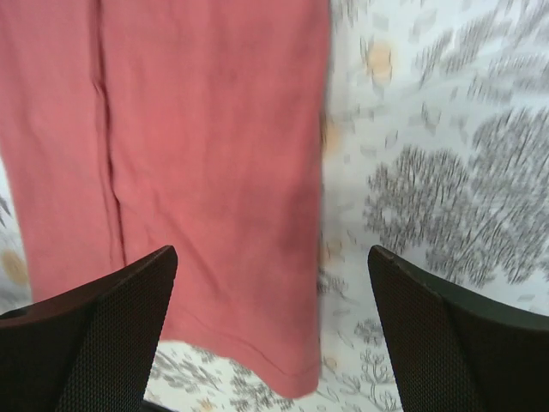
Q: camera to point (x=208, y=139) distance pls
A: Roughly 20.0 centimetres
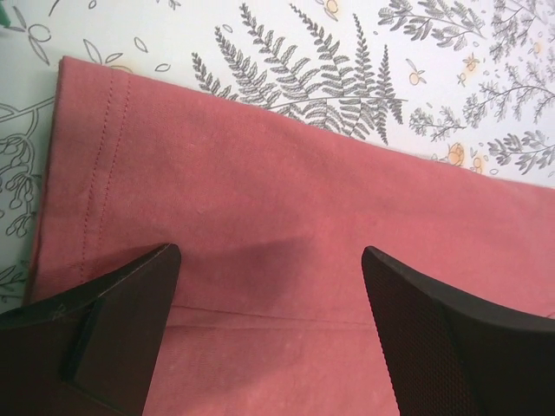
Q: camera to point (x=455, y=152) distance pls
A: Roughly 24.3 centimetres
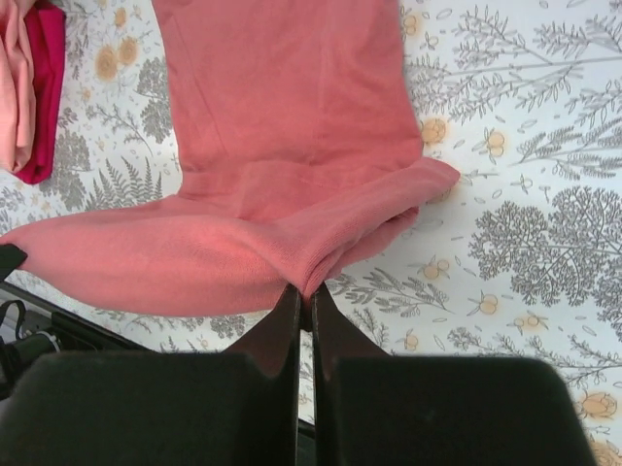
Q: camera to point (x=257, y=17) distance pls
A: Roughly 33.0 centimetres
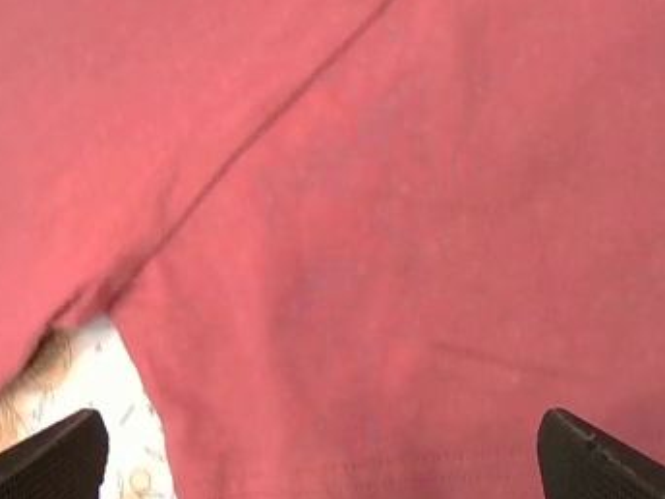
Q: camera to point (x=625, y=242) distance pls
A: Roughly 20.5 centimetres
